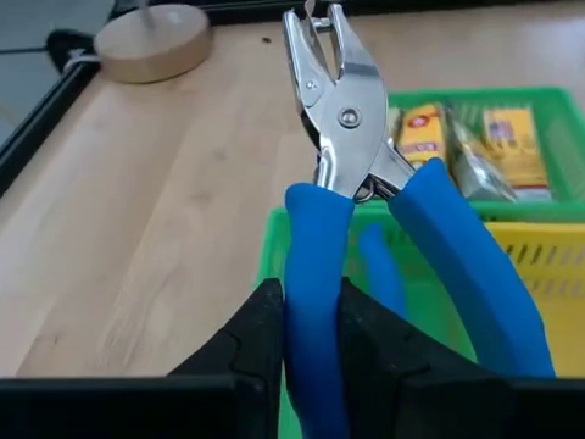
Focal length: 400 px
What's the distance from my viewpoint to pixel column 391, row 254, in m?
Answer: I'd estimate 0.242 m.
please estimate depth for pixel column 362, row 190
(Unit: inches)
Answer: 4.1 in, roughly.
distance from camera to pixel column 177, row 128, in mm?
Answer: About 397 mm from the camera.
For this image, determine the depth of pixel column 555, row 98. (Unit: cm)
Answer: Its depth is about 28.1 cm.
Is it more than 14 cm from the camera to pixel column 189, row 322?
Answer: Yes.
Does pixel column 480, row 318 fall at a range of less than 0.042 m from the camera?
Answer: No.
